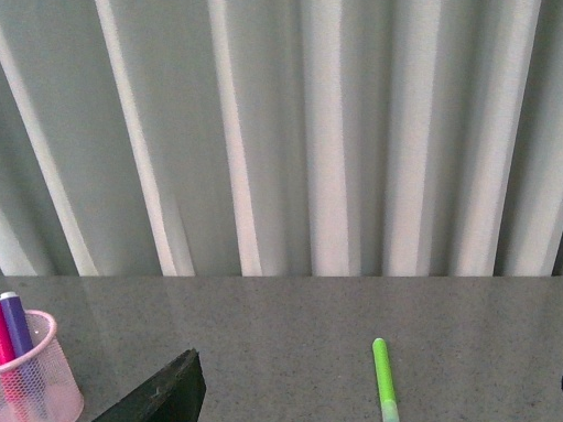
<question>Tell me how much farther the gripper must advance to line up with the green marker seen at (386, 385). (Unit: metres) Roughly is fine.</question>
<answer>0.25 metres</answer>
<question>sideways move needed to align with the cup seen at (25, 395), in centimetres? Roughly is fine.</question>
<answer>28 centimetres to the left</answer>
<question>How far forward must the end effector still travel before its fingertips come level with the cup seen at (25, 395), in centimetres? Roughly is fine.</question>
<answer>19 centimetres</answer>
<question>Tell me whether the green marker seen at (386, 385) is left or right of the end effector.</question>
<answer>right</answer>
